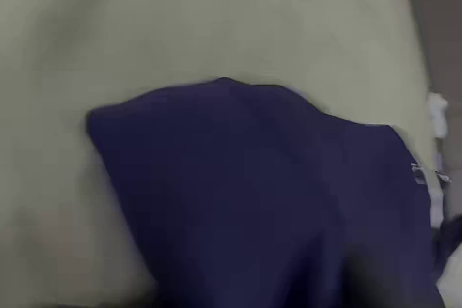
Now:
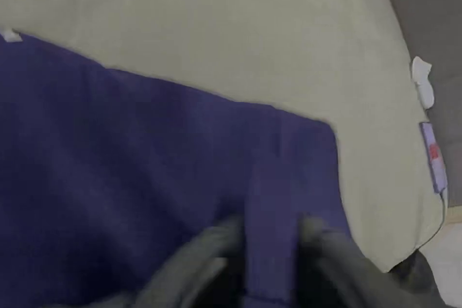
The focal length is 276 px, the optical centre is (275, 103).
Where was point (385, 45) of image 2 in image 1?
[418, 79]
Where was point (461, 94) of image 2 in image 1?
out of view
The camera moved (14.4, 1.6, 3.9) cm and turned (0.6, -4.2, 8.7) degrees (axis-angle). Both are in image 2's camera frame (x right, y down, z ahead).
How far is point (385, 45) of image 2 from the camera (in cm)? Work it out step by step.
Match in image 1: (418, 79)
Lens distortion: too large to triangulate
Depth ≈ 55.0 cm
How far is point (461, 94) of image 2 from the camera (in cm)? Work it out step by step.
Match in image 1: out of view, so can't triangulate
Depth ≈ 58.9 cm
